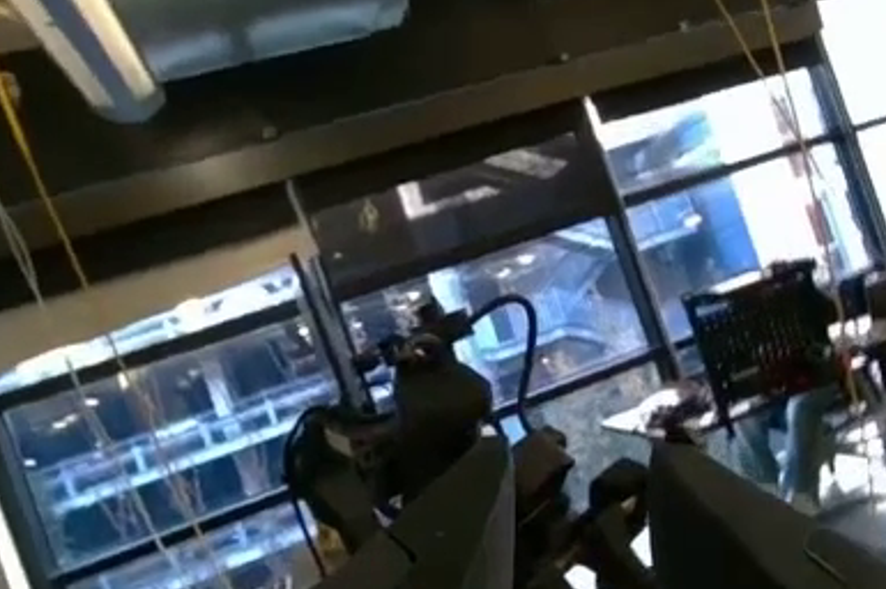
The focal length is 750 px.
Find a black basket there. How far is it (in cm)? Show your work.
Location: (762, 337)
Opposite edges: (748, 285), (782, 397)
Apparent size = √((782 − 748)² + (397 − 285)²) = 117 px
Actual size ≈ 40.4 cm
Distance from the camera = focal length × actual size ÷ apparent size = 750 × 40.4 ÷ 117 = 259.0 cm
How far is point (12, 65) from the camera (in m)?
3.38
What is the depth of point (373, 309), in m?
3.81
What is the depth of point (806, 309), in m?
2.62
